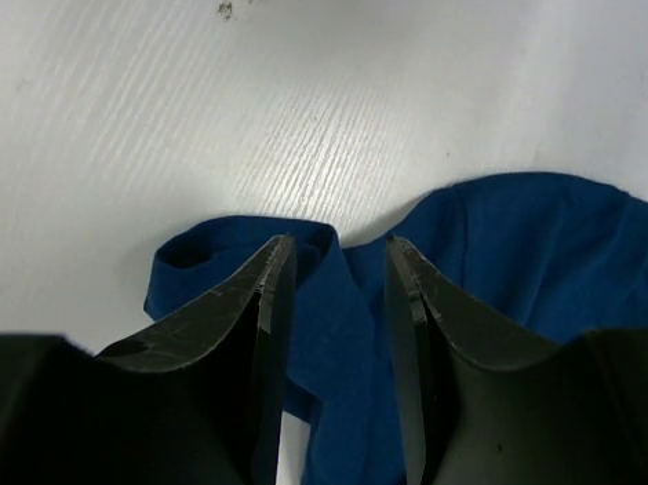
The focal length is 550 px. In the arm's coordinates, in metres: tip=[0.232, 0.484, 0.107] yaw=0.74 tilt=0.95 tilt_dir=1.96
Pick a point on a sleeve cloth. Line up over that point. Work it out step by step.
Sleeve cloth: at (342, 312)
Spot straight below the gripper: (246, 224)
Gap right in the picture ≈ 0.044 m
Gap up in the picture ≈ -0.043 m
Picture right, in the arm's axes = (cos(yaw), sin(yaw)) = (cos(0.74), sin(0.74)) = (0.738, 0.674)
Picture up, in the arm's axes = (-sin(yaw), cos(yaw)) = (-0.674, 0.738)
Move = gap right × picture right + gap up × picture up = 0.044 × (0.738, 0.674) + (-0.043) × (-0.674, 0.738) = (0.061, -0.002) m
Target = tip + move = (0.232, 0.484) + (0.061, -0.002) = (0.293, 0.482) m
Length of the move = √(0.061² + (-0.002)²) = 0.061 m
Lined up already (within 0.02 m)? 0.061 ≥ 0.02, so no
